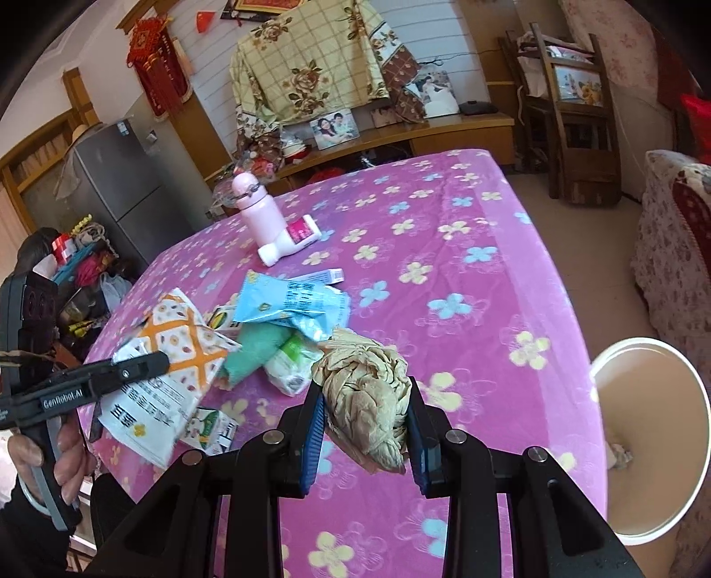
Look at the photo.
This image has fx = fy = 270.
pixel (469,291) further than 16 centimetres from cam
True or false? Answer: True
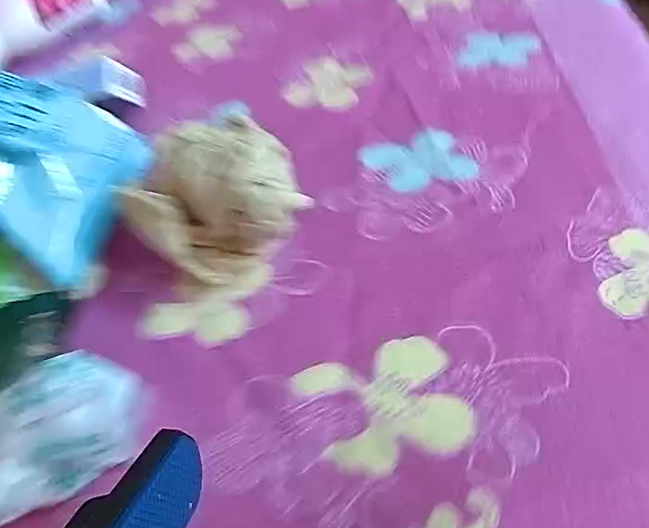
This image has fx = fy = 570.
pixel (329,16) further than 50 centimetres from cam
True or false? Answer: False
